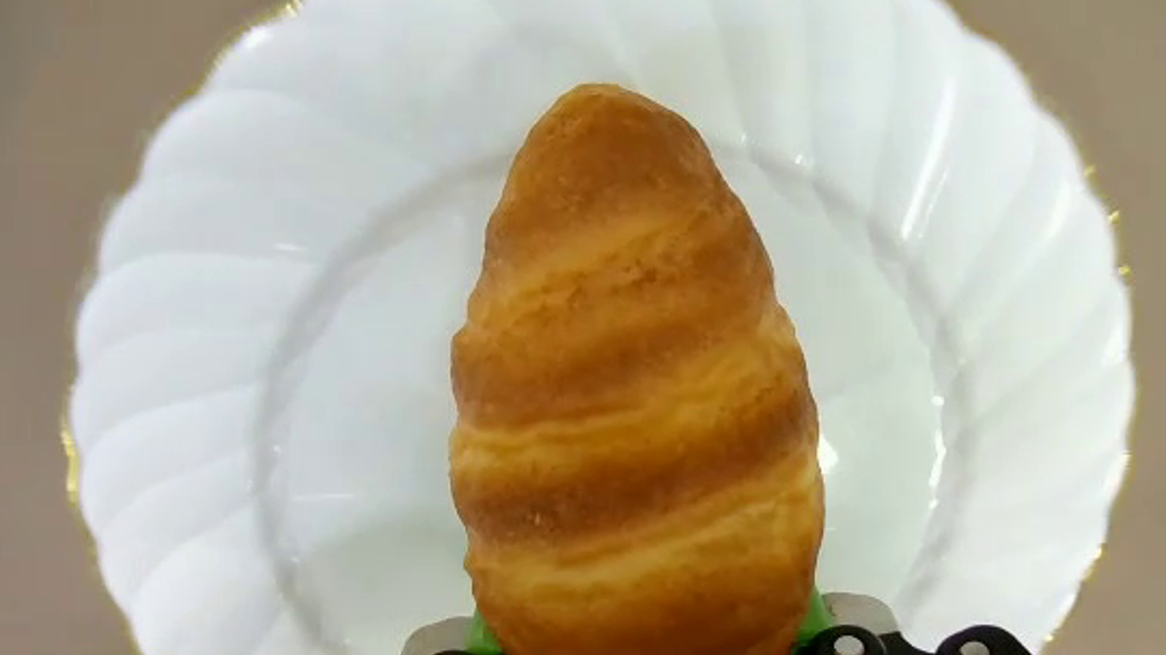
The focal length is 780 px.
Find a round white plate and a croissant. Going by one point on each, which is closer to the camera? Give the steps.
Round white plate: pixel (274, 304), depth: about 12.9 cm
Croissant: pixel (639, 485), depth: about 9.9 cm
Comparison: 9.9 < 12.9
Closer to the camera: croissant
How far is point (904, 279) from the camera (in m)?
0.135
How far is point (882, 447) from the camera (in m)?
0.147
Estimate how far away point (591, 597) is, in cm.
10.1
